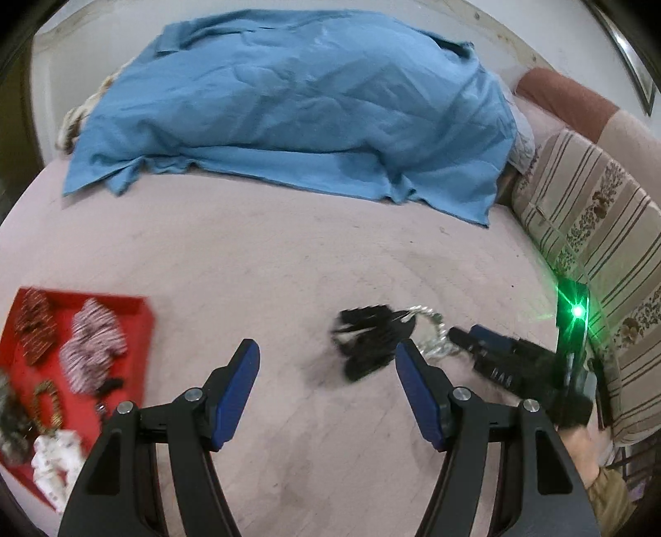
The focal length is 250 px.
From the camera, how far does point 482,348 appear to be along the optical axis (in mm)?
189

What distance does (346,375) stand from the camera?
9.07 inches

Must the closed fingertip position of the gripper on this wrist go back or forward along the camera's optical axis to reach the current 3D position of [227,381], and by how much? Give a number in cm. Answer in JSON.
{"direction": "back", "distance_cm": 4.9}

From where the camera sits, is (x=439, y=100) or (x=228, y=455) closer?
(x=228, y=455)

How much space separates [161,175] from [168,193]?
7.6 cm

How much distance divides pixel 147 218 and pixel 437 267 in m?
0.439

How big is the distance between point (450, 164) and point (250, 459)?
1.978ft

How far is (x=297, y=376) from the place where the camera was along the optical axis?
220 millimetres

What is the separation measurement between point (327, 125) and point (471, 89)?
1.108 feet

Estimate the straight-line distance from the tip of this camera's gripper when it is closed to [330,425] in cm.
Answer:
11.6

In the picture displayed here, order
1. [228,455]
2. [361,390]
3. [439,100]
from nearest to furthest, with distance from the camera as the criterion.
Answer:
[228,455] < [361,390] < [439,100]

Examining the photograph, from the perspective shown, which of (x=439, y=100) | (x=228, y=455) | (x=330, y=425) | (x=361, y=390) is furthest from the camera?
(x=439, y=100)

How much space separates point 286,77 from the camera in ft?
1.068

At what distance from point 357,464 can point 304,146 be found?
46.9 centimetres

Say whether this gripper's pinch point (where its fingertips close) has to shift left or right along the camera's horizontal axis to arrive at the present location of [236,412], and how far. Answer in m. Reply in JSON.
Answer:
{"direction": "left", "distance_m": 0.034}

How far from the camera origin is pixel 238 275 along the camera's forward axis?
10.83 inches

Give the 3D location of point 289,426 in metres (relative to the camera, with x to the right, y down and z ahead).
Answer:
(-0.033, 0.127, 0.188)

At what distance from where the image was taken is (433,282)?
0.333 meters

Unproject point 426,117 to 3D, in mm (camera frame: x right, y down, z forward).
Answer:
(183, -298, 379)

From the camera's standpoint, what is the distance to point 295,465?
0.166 m

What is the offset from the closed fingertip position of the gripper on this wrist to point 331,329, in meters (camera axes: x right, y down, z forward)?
(0.003, 0.019, 0.128)

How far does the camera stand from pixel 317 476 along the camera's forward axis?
0.163 m

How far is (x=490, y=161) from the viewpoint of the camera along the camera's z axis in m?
0.445

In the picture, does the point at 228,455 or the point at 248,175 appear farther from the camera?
the point at 248,175

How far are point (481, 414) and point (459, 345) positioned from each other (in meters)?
0.197

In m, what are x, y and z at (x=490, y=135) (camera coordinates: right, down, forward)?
(0.365, -0.318, 0.418)

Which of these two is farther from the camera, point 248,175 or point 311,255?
point 248,175
